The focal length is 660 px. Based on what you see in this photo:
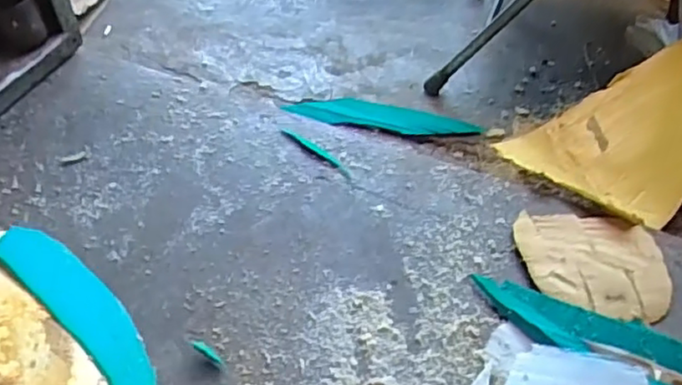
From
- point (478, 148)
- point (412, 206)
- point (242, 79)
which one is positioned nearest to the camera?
point (412, 206)

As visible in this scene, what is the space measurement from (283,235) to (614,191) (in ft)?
1.61

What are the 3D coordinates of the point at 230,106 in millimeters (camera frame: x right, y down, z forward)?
(-163, -126, 973)

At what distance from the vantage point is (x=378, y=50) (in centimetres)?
130.7

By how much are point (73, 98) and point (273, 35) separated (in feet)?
1.56

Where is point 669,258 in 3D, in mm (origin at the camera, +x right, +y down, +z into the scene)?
(402, 80, 811)

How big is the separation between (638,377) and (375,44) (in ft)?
2.83

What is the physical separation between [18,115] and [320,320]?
0.54m

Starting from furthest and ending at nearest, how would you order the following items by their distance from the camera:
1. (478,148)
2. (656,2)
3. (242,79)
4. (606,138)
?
1. (656,2)
2. (242,79)
3. (478,148)
4. (606,138)

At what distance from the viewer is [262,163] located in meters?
0.89

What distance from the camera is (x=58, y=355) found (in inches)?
17.10

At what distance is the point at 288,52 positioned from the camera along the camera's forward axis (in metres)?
1.30

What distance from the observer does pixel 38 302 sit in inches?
19.48

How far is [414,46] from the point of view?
1.32 metres

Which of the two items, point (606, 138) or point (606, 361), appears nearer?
point (606, 361)

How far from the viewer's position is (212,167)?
0.89 m

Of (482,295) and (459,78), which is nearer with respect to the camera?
(482,295)

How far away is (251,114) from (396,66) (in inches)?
15.67

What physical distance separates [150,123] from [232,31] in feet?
1.47

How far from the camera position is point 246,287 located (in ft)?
2.52

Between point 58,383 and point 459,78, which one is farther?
point 459,78

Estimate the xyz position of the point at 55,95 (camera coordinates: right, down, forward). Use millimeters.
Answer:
(-418, -142, 969)

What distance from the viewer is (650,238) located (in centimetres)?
81.7
